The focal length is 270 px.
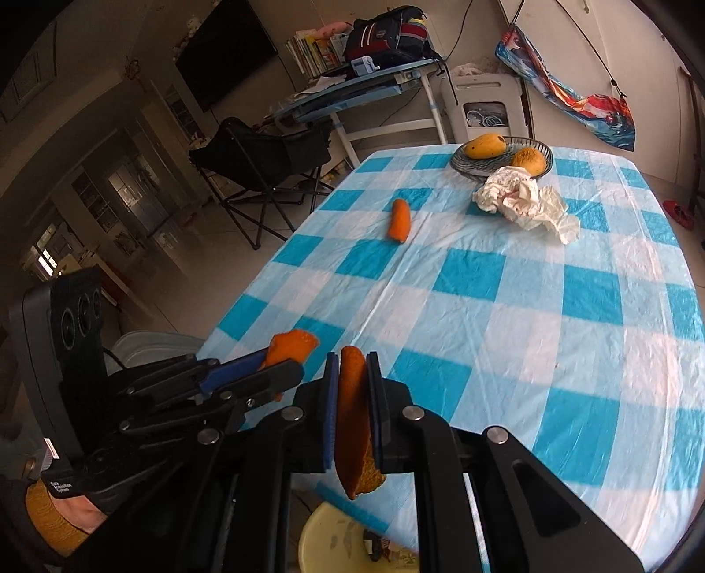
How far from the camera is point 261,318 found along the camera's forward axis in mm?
275

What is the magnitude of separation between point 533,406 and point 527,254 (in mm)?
133

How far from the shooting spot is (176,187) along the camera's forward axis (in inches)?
139.83

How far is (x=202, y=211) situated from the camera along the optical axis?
2906 mm

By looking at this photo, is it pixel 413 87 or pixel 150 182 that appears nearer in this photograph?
pixel 413 87

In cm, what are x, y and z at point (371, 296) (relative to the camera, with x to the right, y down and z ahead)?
(1.6, 0.1, 23.8)

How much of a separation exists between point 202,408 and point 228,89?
2.43 metres

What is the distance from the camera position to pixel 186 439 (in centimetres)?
6.1

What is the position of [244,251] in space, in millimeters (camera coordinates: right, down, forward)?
(-651, -268, 1526)

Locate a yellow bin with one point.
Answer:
[326,540]

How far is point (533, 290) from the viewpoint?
0.573 feet

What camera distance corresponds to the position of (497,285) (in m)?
0.19

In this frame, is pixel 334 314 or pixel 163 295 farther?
pixel 163 295

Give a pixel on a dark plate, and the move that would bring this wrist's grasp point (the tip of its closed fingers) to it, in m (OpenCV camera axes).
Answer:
[483,170], offset (0.174, -0.204, 0.176)

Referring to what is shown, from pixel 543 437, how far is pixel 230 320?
314 millimetres

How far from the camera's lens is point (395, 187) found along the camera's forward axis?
1.168 ft

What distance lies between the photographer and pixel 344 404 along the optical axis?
101mm

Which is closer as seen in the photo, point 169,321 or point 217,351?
point 217,351

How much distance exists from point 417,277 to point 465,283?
0.04 metres
